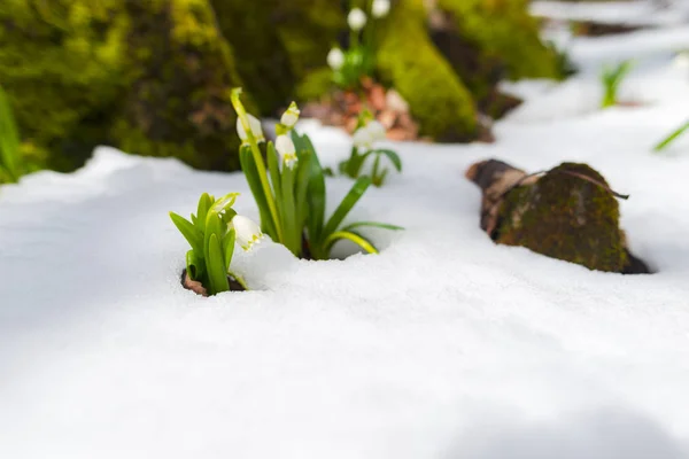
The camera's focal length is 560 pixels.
Operator: Estimate the camera's range to the moss-covered log seen at (555, 214). (Unit: mm) No need to be exact.
Robot: 484 millimeters.
Operator: In this picture, how far from the camera is the green leaf seen at (312, 187)? (Unit: mm) No need to be exact.
Robot: 476 millimeters.
Operator: Less than 270 millimeters from the camera: is that where the spot at pixel (467, 282) is? Yes or no?
Robot: No.
Operator: what depth is the flower stalk seen at (257, 160) at
(Unit: mm) No need to be exact.
Robot: 438 millimeters.
